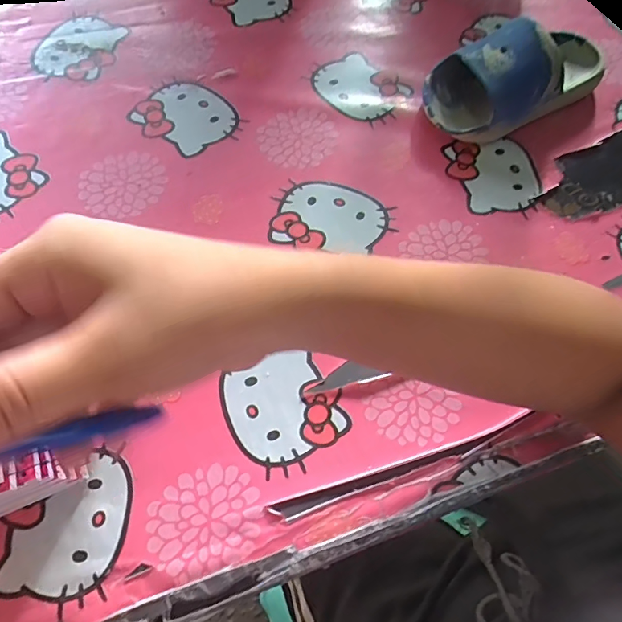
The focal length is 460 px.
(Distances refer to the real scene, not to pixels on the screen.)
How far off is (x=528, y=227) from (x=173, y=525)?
1.094ft

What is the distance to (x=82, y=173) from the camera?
0.365m

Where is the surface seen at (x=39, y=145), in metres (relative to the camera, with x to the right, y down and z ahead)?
(-0.222, -0.135, 0.373)

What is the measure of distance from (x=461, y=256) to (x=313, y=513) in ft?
0.701

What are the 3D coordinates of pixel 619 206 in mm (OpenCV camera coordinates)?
(252, -86, 373)

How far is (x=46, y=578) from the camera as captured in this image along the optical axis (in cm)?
25.3

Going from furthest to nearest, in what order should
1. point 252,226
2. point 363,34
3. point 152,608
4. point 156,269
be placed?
1. point 363,34
2. point 252,226
3. point 152,608
4. point 156,269

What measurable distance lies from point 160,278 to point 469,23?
474mm

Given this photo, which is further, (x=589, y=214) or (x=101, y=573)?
(x=589, y=214)

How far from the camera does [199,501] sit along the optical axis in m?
0.273

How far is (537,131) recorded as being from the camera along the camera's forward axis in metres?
0.414

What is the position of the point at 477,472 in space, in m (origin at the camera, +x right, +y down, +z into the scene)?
(0.104, 0.101, 0.285)

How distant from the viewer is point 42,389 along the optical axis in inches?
4.74

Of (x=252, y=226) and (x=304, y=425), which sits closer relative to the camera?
(x=304, y=425)

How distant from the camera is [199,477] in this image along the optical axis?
279 millimetres

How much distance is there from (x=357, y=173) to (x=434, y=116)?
0.084 m

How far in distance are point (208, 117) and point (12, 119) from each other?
163 millimetres

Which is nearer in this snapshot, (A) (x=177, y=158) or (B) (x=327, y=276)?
(B) (x=327, y=276)

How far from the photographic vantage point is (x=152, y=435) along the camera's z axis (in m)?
0.288

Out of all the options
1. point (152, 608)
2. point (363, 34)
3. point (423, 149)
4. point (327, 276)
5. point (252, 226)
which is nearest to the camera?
point (327, 276)

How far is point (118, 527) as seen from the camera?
0.266 metres

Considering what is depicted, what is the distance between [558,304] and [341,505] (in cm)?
16.8

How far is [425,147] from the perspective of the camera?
38.9 centimetres
